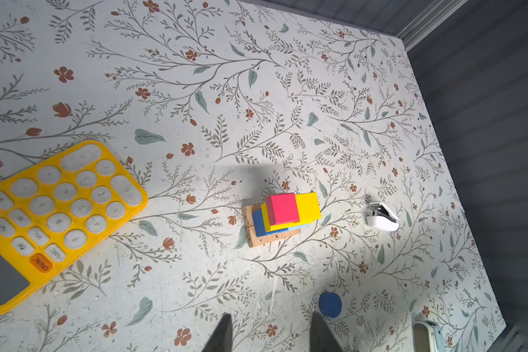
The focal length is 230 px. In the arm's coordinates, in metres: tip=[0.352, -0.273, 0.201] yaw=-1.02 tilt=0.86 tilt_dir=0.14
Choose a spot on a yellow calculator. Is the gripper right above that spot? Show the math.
Yellow calculator: pixel (21, 230)
Where the gripper would land: (198, 294)
Error right in the image ≈ -0.153 m
Error up in the image ≈ 0.054 m
Image right, in the arm's axes = (cos(yaw), sin(yaw)) = (cos(-1.02), sin(-1.02)) = (0.523, -0.852)
Image up, in the arm's axes = (-sin(yaw), cos(yaw)) = (0.852, 0.523)
Move = error right * image right + error up * image up = -0.153 * (0.523, -0.852) + 0.054 * (0.852, 0.523) = (-0.034, 0.159) m
Target = tip + move = (0.352, -0.273) + (-0.034, 0.159) = (0.318, -0.114) m
Distance to move = sqrt((-0.034)^2 + 0.159^2) = 0.163 m
Lined up (within 0.02 m)? 0.163 >= 0.02, so no
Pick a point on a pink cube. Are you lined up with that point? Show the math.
Pink cube: pixel (280, 203)
Where the gripper would land: (198, 294)
Error right in the image ≈ 0.065 m
Error up in the image ≈ 0.087 m
Image right, in the arm's axes = (cos(yaw), sin(yaw)) = (cos(-1.02), sin(-1.02)) = (0.523, -0.852)
Image up, in the arm's axes = (-sin(yaw), cos(yaw)) = (0.852, 0.523)
Move = error right * image right + error up * image up = 0.065 * (0.523, -0.852) + 0.087 * (0.852, 0.523) = (0.108, -0.010) m
Target = tip + move = (0.352, -0.273) + (0.108, -0.010) = (0.460, -0.283) m
Distance to move = sqrt(0.108^2 + (-0.010)^2) = 0.108 m
Lined up (within 0.02 m)? 0.108 >= 0.02, so no
